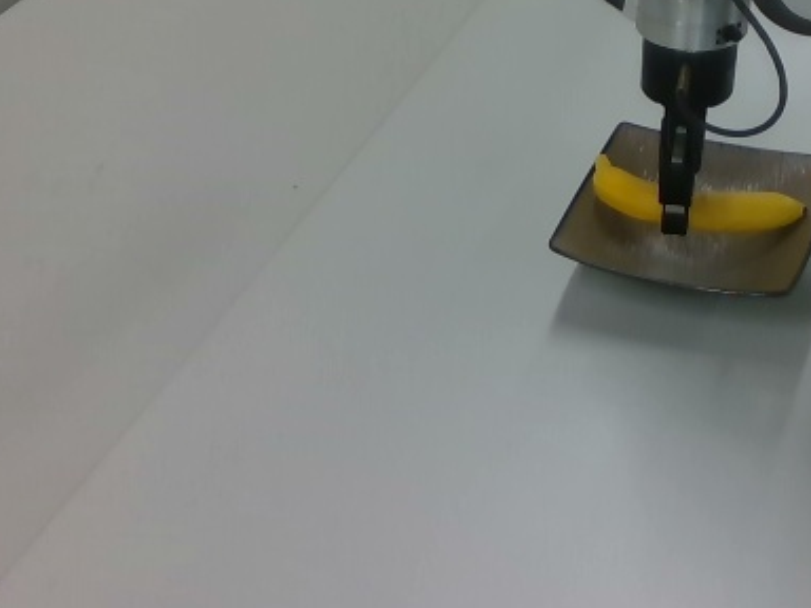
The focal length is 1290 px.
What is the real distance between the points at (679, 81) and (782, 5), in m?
0.156
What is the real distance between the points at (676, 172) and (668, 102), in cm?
5.5
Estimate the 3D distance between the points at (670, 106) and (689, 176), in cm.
5.7
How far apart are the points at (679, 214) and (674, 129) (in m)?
0.084
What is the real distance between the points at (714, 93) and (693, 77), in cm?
2.5
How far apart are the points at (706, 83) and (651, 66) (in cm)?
4.5
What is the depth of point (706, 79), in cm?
99.1
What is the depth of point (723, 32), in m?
0.965
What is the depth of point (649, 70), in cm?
100.8
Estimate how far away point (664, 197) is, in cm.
103.7
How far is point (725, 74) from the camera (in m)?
0.998
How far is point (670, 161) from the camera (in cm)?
100.1
